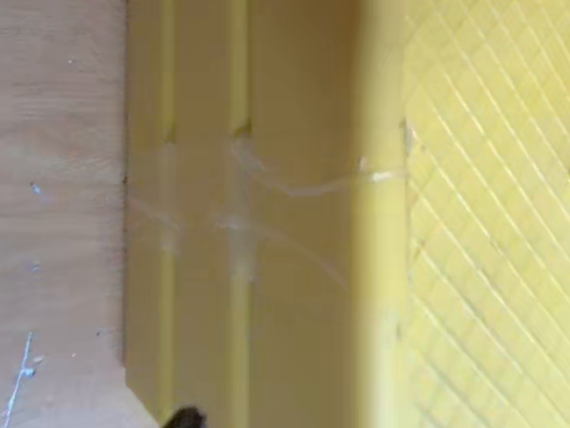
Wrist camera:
Quick one: pixel <97, 105> or pixel <418, 176>, which is farther out from the camera? Pixel <97, 105>.
Quick one: pixel <144, 18> or pixel <216, 370>, which is farther out from the camera? Pixel <144, 18>.
Quick one: pixel <97, 316> or pixel <233, 67>, which is farther out from the camera? Pixel <97, 316>.
I want to know how far pixel <211, 236> is from the camera. No need to be exact. About 234 mm.
